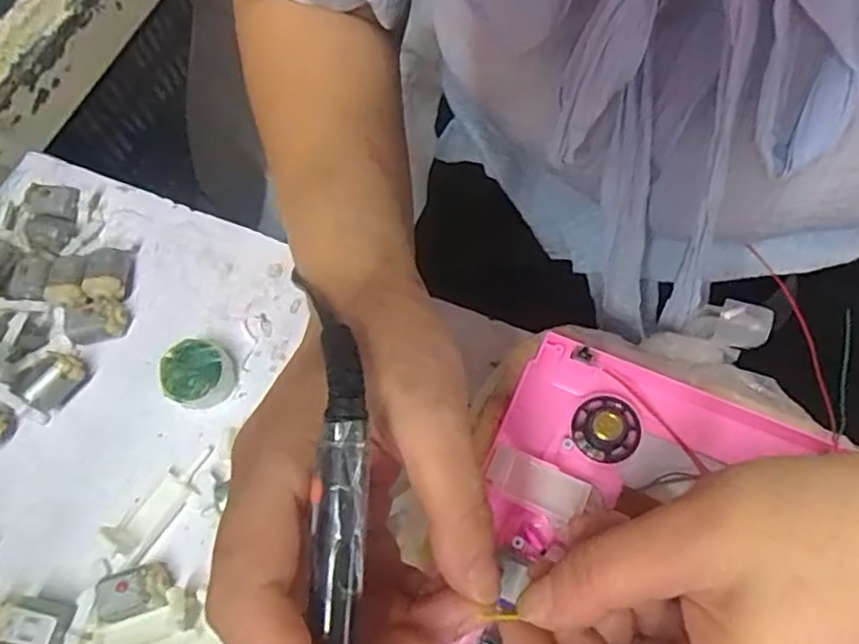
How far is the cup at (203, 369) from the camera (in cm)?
32.4
